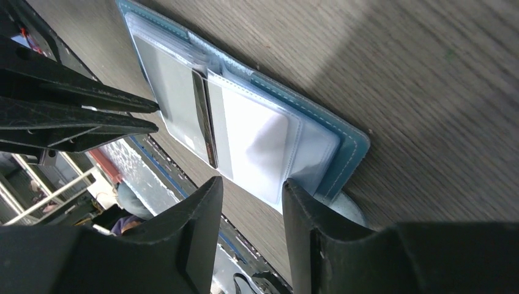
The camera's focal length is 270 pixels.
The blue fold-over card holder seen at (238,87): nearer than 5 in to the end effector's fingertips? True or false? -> True
